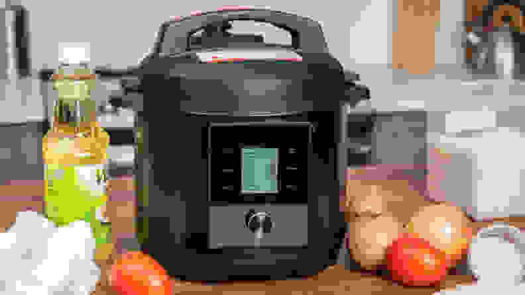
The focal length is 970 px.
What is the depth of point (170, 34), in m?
1.250
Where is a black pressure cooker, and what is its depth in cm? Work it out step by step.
Location: (242, 149)
Edge pixels: (240, 278), (244, 10)
Apparent span = sqrt((244 - 240)^2 + (278 - 10)^2) = 268 px
True span ≈ 31.3 cm
Distance from the camera = focal length * true span / apparent span = 970 * 31.3 / 268 = 113.3 cm
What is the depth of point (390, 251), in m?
1.132
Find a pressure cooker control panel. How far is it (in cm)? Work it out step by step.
Location: (258, 163)
Edge pixels: (208, 167), (307, 159)
Apparent span = sqrt((307 - 208)^2 + (167 - 159)^2) = 99 px
True span ≈ 11.5 cm
Distance from the camera = focal length * true span / apparent span = 970 * 11.5 / 99 = 112.7 cm
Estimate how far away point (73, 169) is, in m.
1.151
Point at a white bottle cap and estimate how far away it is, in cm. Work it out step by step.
Location: (74, 53)
Edge pixels: (59, 53), (90, 53)
Apparent span = 90 - 59 = 31 px
True span ≈ 3.5 cm
Distance from the camera = focal length * true span / apparent span = 970 * 3.5 / 31 = 109.5 cm
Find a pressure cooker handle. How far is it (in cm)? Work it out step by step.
Location: (278, 19)
Edge pixels: (162, 28), (321, 28)
Apparent span = 321 - 162 = 159 px
True span ≈ 20.6 cm
Distance from the camera = focal length * true span / apparent span = 970 * 20.6 / 159 = 125.7 cm
